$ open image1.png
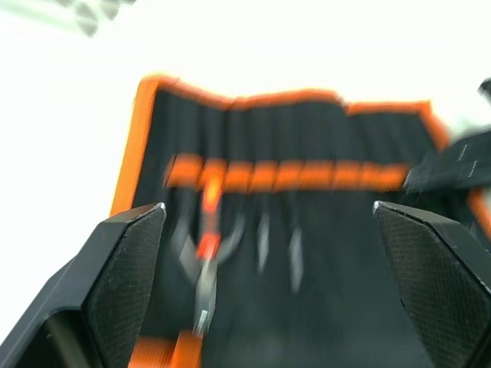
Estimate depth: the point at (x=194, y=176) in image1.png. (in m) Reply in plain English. It's about 0.190 m away.
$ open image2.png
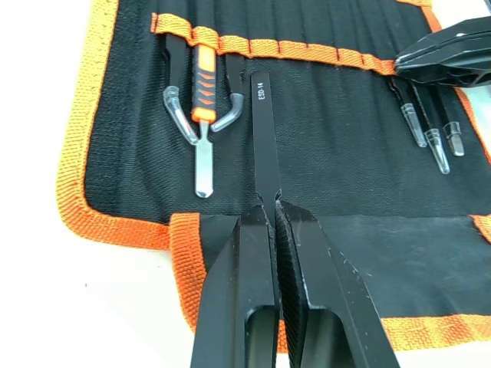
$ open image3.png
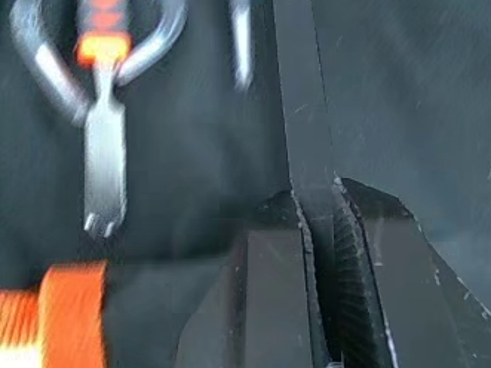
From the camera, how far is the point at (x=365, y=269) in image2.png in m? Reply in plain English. The camera is 0.131 m from the point at (x=365, y=269) in image2.png.
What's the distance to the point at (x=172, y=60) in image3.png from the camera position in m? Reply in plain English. The depth is 0.130 m.
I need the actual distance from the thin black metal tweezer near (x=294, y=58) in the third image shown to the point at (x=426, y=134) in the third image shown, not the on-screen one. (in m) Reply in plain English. About 0.035 m apart.
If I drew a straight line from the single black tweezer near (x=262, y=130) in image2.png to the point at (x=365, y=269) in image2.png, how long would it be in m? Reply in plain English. Best guess: 0.075 m.
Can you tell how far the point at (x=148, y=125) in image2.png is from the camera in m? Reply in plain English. 0.131 m from the camera.
